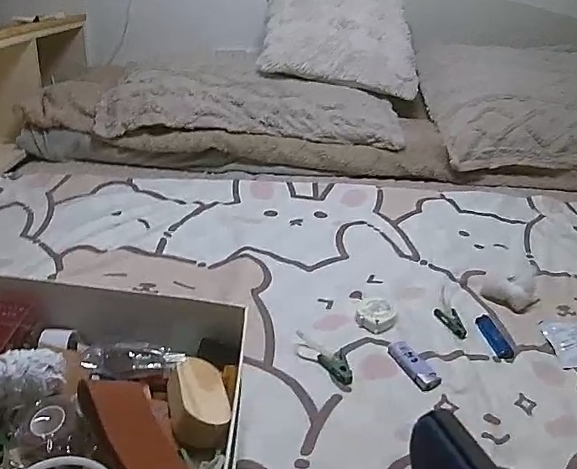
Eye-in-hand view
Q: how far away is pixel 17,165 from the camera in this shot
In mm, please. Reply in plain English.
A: Pixel 17,165 is at a depth of 1045 mm.
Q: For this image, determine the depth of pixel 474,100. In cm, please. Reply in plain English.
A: Pixel 474,100 sits 115.3 cm from the camera.
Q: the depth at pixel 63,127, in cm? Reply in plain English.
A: Pixel 63,127 is at a depth of 104.8 cm.
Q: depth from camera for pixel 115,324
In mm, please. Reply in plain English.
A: The distance between the lens and pixel 115,324 is 461 mm.
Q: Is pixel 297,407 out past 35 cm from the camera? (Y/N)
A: Y.
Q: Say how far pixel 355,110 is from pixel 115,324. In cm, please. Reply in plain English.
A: Taking depth into account, pixel 355,110 and pixel 115,324 are 82.7 cm apart.
